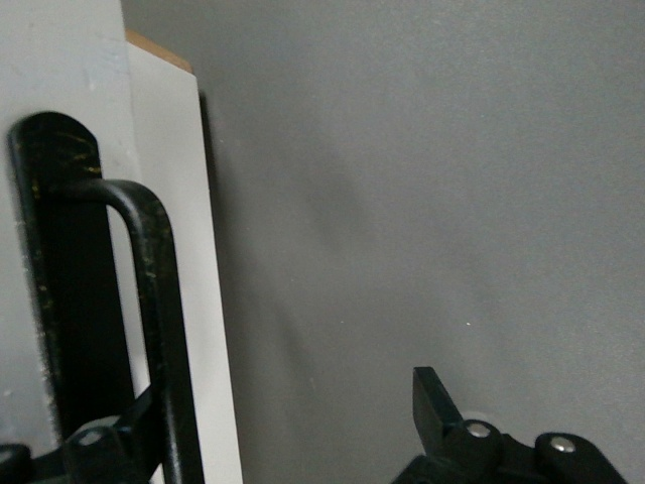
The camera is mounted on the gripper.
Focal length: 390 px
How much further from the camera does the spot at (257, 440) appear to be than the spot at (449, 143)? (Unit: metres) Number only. 0.063
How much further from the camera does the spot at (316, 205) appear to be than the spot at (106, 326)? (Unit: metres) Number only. 0.122
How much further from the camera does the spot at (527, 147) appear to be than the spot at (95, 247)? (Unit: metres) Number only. 0.090
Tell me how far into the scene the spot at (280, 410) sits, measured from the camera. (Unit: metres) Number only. 0.294
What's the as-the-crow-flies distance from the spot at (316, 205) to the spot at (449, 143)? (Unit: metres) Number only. 0.093
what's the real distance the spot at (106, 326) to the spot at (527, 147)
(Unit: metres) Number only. 0.236
